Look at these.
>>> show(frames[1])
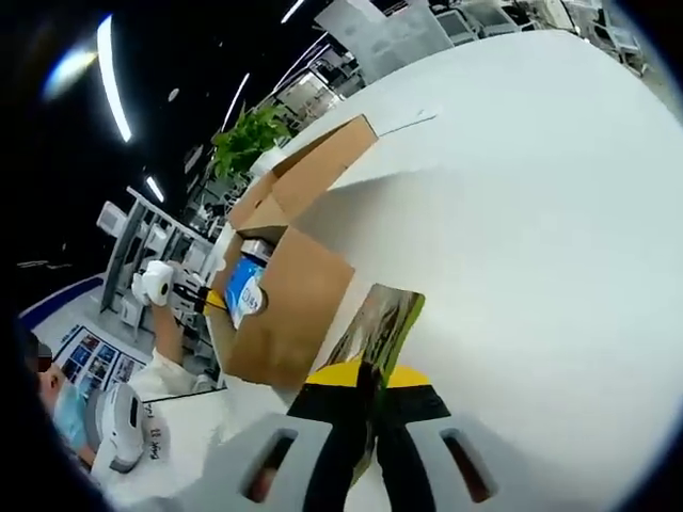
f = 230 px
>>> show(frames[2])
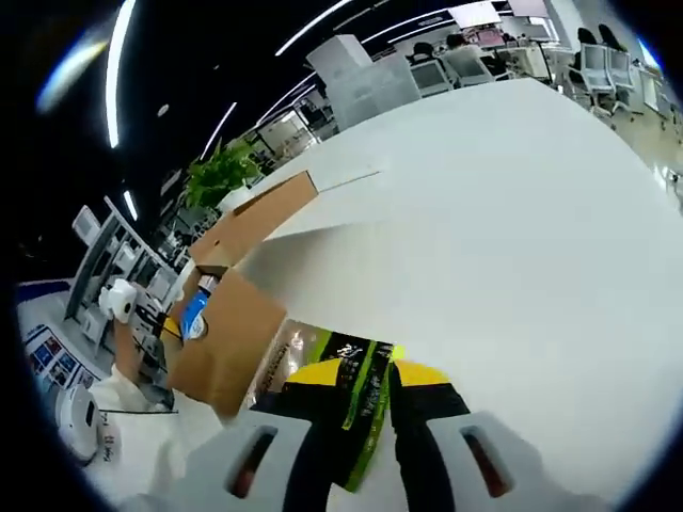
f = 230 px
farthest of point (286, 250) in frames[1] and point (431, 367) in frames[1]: Point (286, 250) in frames[1]
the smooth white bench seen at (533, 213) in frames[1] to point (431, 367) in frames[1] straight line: 14.2 cm
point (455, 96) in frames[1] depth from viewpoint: 29.1 cm
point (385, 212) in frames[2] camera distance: 28.6 cm
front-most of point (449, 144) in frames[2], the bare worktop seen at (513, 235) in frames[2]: The bare worktop seen at (513, 235) in frames[2]
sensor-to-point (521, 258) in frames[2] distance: 14.3 cm
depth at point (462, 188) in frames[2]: 23.4 cm
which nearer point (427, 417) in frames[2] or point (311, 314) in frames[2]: Point (427, 417) in frames[2]
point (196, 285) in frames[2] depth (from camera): 35.3 cm
